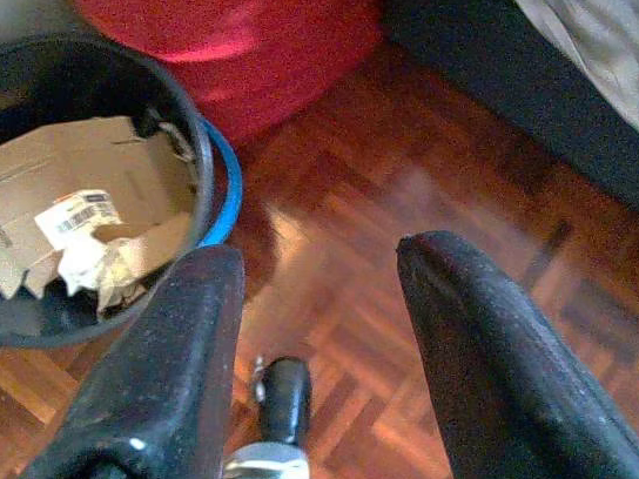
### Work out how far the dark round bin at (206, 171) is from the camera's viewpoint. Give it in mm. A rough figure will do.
402

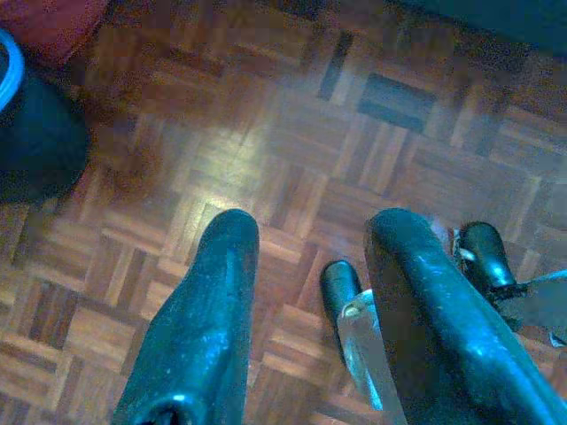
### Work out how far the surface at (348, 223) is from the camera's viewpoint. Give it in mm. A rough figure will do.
643

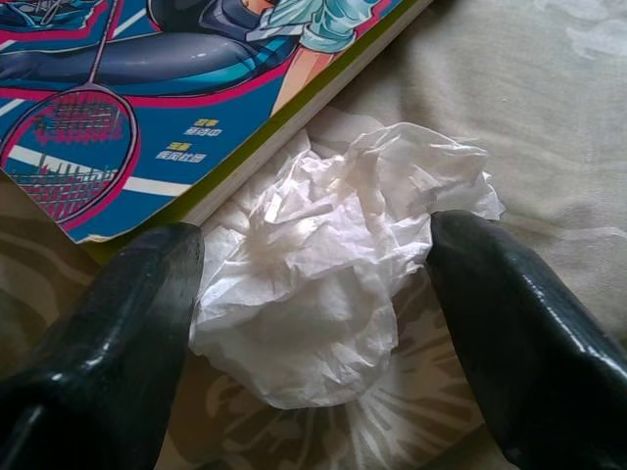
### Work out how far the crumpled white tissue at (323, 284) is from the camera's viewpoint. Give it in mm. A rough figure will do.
81

